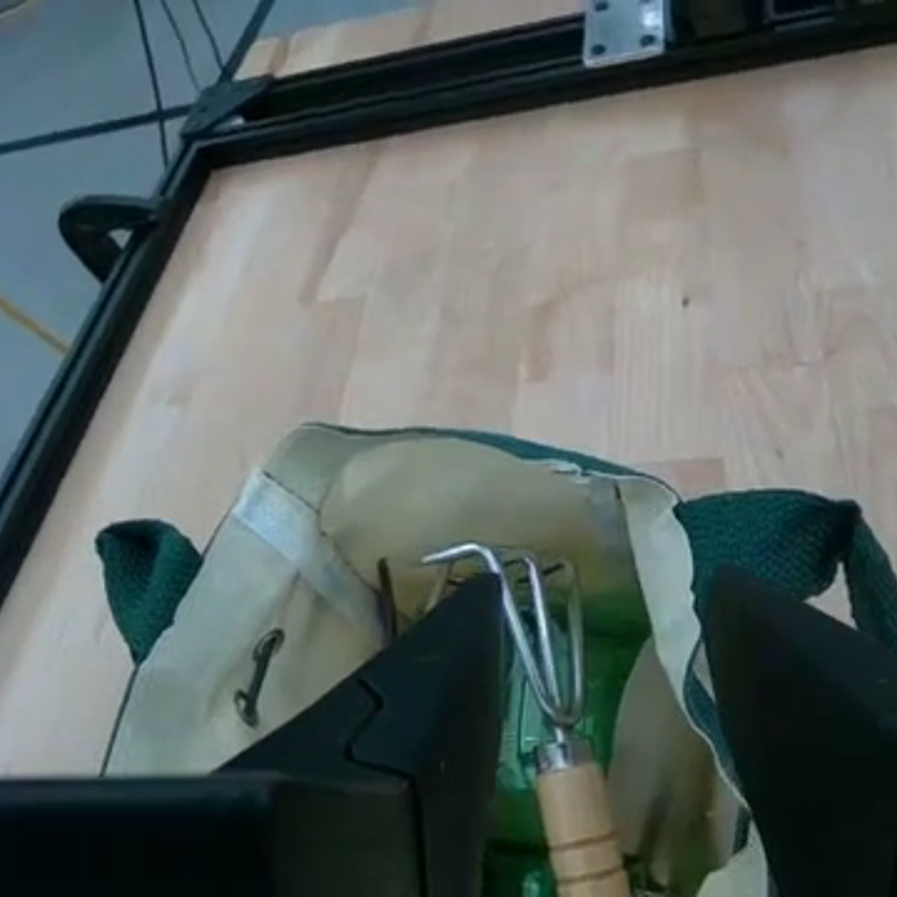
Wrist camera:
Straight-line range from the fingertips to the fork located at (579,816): 98 mm.
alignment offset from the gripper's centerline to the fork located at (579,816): 3 mm right, 85 mm down.
